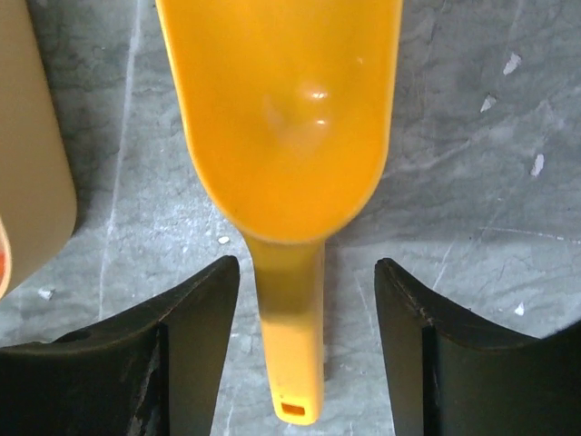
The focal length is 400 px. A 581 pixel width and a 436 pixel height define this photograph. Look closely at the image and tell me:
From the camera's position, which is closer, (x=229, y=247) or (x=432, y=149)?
(x=432, y=149)

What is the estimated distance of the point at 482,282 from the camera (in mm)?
165

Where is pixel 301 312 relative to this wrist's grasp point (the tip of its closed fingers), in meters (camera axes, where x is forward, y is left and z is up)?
(-0.006, 0.002, -0.016)

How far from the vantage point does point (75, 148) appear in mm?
166

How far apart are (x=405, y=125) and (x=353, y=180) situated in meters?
0.043

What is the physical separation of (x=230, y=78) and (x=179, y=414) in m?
0.093

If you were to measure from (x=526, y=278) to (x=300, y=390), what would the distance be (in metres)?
0.108

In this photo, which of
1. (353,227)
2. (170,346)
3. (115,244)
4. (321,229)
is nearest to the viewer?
(170,346)

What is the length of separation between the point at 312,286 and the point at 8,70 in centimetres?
11.9

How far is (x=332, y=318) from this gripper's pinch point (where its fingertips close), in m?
0.047

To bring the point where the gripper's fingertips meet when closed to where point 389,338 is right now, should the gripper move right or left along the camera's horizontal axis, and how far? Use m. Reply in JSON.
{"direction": "right", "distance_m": 0.023}

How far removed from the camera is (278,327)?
0.489ft

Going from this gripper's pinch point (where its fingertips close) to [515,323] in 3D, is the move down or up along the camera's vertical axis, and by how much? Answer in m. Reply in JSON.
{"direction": "down", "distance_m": 0.030}

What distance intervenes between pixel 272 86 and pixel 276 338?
0.092 m

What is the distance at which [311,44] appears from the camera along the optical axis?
0.409 ft

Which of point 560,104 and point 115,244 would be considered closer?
point 560,104

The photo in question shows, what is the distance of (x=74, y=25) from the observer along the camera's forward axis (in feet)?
0.477

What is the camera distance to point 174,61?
11.0 cm

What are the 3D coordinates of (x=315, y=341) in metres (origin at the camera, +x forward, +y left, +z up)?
(0.154, -0.010, -0.048)

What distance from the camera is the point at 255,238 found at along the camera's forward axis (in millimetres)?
121

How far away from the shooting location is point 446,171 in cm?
14.7

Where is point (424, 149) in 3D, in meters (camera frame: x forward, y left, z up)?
(0.145, -0.051, 0.026)

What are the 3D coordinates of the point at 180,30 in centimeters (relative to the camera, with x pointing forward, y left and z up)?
(10.9, 3.0, 5.1)

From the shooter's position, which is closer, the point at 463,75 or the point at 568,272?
the point at 463,75

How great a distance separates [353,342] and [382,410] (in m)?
0.047

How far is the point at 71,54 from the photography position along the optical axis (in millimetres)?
150

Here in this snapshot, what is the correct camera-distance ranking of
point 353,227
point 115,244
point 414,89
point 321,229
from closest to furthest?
point 321,229
point 414,89
point 353,227
point 115,244
